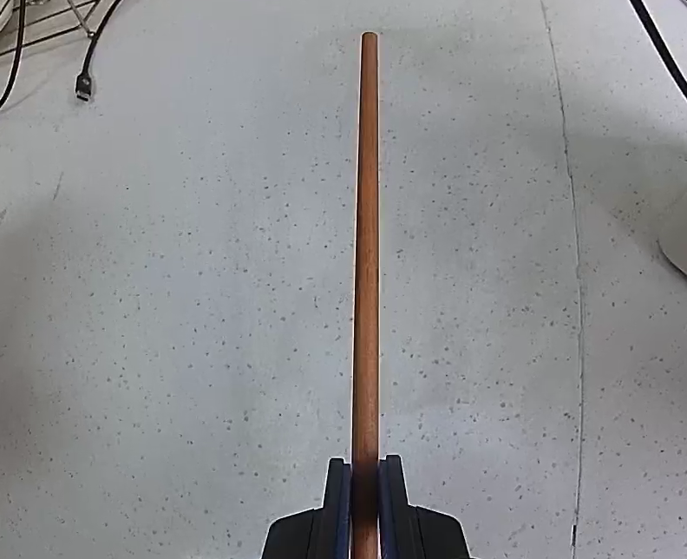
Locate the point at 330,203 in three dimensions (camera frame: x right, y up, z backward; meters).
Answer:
(-0.006, 0.031, -0.219)

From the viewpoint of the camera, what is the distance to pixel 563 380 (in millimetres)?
171

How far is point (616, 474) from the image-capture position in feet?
0.504

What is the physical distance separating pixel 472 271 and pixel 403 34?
5.68 inches

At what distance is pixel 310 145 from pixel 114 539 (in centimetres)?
18.4

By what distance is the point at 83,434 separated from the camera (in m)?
0.192

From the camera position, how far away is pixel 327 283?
203mm

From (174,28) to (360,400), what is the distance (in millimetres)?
281

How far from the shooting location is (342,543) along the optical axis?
8.7 centimetres

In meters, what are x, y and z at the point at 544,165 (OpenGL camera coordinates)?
(0.084, 0.050, -0.211)

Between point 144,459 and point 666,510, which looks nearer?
point 666,510

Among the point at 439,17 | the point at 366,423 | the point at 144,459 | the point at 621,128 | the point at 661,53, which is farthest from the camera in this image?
the point at 439,17

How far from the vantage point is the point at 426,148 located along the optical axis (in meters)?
0.224

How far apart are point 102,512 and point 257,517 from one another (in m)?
0.065

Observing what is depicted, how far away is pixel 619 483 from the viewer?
0.499ft

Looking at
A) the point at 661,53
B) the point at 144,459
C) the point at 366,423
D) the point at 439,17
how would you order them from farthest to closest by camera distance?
the point at 439,17 > the point at 144,459 > the point at 661,53 > the point at 366,423

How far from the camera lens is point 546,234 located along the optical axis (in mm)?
197

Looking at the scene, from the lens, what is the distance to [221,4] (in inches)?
12.02

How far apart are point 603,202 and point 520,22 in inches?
4.82

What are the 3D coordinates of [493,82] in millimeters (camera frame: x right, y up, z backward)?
(70, 95, -236)

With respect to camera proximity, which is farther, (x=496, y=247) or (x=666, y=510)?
(x=496, y=247)

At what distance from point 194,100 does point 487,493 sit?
0.232 metres

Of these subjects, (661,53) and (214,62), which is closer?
(661,53)
